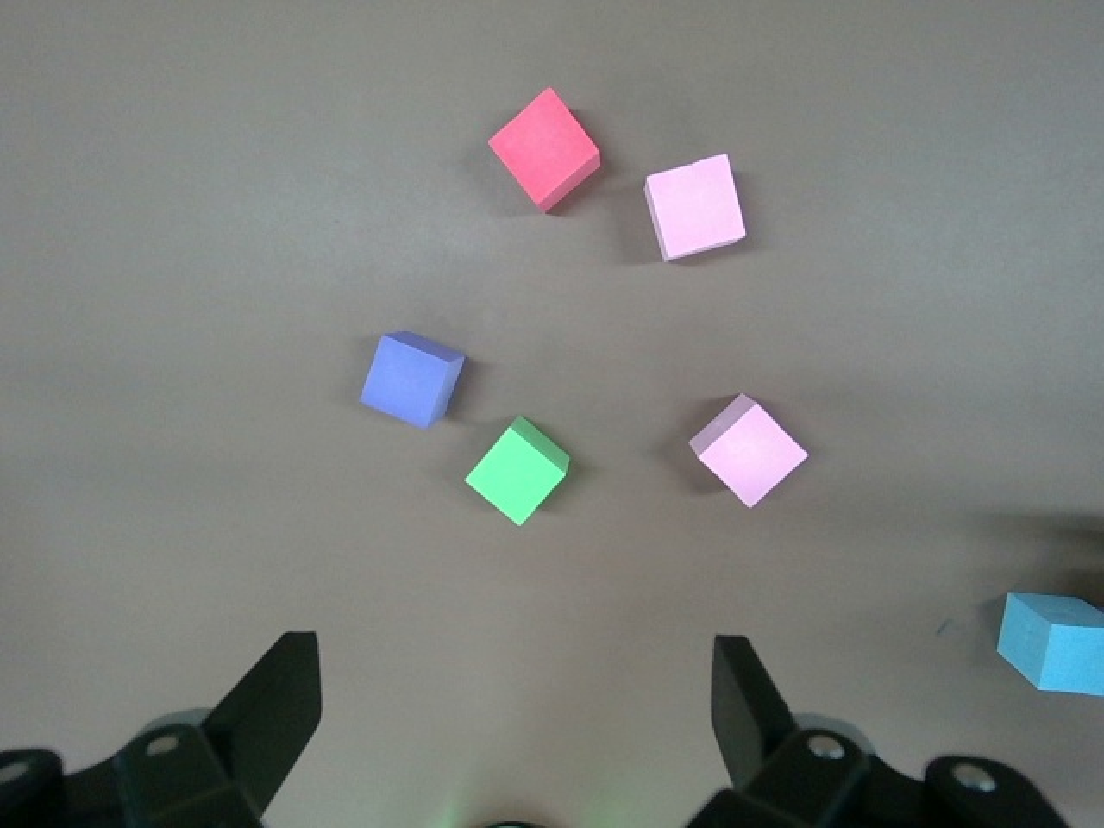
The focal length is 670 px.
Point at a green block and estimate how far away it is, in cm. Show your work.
Pixel: (523, 466)
Opposite edges: (491, 447), (547, 493)
Size in pixels = √((547 − 491)² + (493 − 447)²) = 72 px
True size ≈ 5.9 cm
Distance from the camera = focal length × true size ÷ size in pixels = 670 × 5.9 ÷ 72 = 54.9 cm
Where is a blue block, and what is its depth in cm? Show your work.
Pixel: (1053, 633)
Opposite edges: (1048, 688), (1057, 597)
Size in pixels = √((1057 − 1048)² + (688 − 597)²) = 91 px
True size ≈ 7.8 cm
Distance from the camera = focal length × true size ÷ size in pixels = 670 × 7.8 ÷ 91 = 57.4 cm
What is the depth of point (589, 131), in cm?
55.1
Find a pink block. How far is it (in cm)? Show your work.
Pixel: (545, 150)
Opposite edges: (515, 177), (579, 122)
Size in pixels = √((579 − 515)² + (177 − 122)²) = 84 px
True size ≈ 6.2 cm
Distance from the camera = focal length × true size ÷ size in pixels = 670 × 6.2 ÷ 84 = 49.5 cm
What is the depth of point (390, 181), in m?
0.571
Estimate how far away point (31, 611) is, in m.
0.676
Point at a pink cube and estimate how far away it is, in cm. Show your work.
Pixel: (746, 447)
Opposite edges: (721, 476), (776, 421)
Size in pixels = √((776 − 721)² + (476 − 421)²) = 78 px
True size ≈ 6.1 cm
Distance from the camera = focal length × true size ÷ size in pixels = 670 × 6.1 ÷ 78 = 52.4 cm
